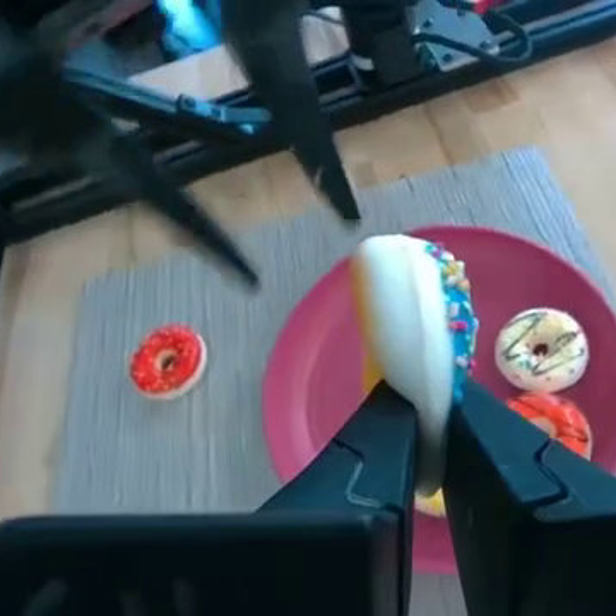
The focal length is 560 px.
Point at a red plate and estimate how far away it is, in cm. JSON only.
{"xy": [524, 279], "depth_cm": 33.0}
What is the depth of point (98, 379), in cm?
38.0
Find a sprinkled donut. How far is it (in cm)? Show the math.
Pixel: (170, 356)
Edges: (139, 391), (196, 334)
Apparent size = √((196 - 139)² + (391 - 334)²) = 81 px
Actual size ≈ 4.9 cm
Distance from the camera = focal length × actual size / apparent size = 560 × 4.9 / 81 = 33.9 cm
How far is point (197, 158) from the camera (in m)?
0.458
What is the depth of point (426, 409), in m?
0.087
